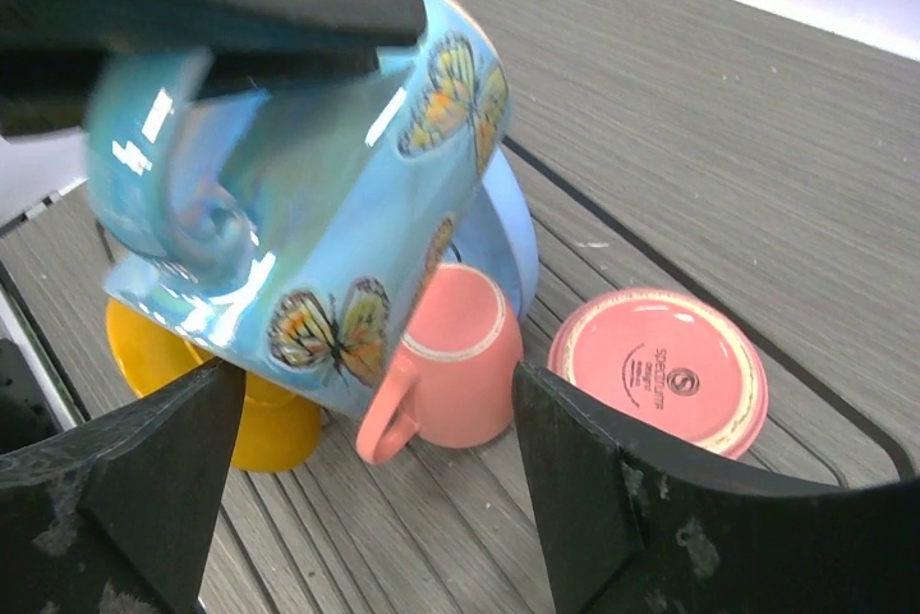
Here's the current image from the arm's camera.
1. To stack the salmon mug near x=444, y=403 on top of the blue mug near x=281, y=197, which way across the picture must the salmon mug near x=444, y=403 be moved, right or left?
left
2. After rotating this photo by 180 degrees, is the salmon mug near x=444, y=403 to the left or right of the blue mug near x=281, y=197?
left
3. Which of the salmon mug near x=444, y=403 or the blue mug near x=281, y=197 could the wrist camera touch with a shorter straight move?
the blue mug
